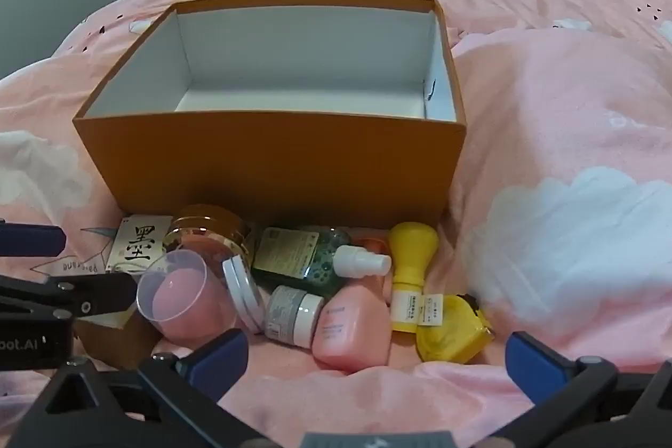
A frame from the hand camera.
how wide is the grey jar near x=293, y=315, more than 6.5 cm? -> No.
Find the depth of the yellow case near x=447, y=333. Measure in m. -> 0.271 m.
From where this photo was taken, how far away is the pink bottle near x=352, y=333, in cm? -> 25.5 cm.
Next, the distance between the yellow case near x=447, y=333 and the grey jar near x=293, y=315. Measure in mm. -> 107 mm.
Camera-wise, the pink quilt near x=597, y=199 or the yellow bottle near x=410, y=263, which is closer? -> The pink quilt.
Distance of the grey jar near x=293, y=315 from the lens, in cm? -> 26.6 cm.
